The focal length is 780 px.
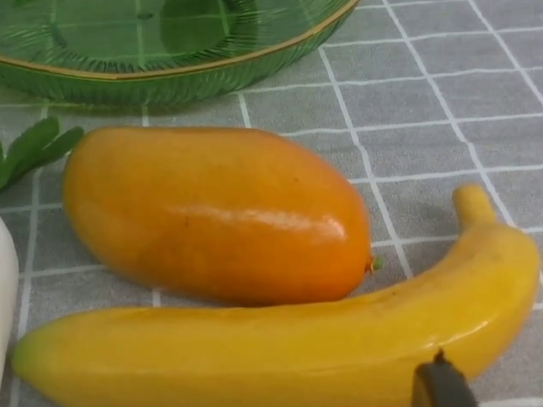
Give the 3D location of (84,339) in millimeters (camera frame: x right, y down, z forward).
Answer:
(-58, 42, 237)

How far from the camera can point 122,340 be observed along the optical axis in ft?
0.770

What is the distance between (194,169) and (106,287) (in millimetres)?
63

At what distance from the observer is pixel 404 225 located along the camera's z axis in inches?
12.74

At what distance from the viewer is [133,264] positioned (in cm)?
27.2

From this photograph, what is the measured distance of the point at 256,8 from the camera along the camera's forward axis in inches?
18.15

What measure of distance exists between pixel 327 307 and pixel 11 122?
20.3 cm

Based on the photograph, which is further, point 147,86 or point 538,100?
point 538,100

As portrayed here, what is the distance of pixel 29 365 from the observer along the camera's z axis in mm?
240

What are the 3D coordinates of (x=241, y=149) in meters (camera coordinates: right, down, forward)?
(-0.011, -0.019, 0.272)

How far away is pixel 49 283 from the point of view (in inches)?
11.51

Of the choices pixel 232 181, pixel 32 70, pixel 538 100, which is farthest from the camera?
pixel 538 100

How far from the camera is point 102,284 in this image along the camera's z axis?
0.960 ft

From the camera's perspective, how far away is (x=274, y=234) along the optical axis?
25.6cm

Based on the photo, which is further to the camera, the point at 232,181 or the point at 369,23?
the point at 369,23

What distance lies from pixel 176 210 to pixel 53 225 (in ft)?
0.270

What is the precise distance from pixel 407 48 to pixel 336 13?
0.209 feet

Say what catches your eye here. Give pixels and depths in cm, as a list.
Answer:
- curved yellow banana (275,355): 22.8 cm
